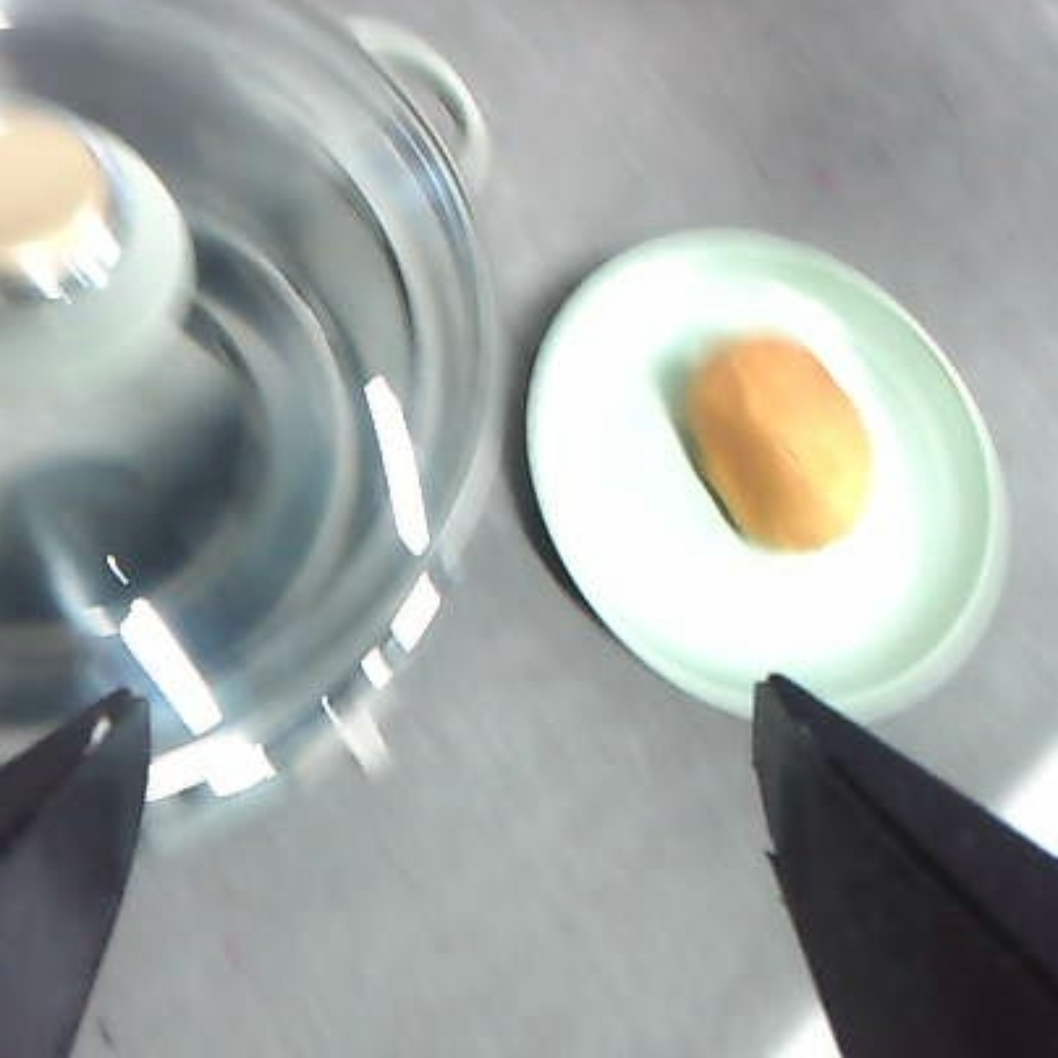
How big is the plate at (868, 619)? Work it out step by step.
True size: about 21.5 cm
Edge pixels: (578, 290), (954, 666)
Size in pixels = sqrt((954 - 578)^2 + (666 - 290)^2) = 532 px
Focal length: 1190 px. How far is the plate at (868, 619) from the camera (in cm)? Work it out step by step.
Depth = focal length * true size / size in pixels = 1190 * 21.5 / 532 = 48.1 cm
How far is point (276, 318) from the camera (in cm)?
42.0
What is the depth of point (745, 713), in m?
0.461
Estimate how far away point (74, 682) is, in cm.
35.4
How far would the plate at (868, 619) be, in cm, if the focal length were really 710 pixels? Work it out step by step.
Depth = focal length * true size / size in pixels = 710 * 21.5 / 532 = 28.7 cm
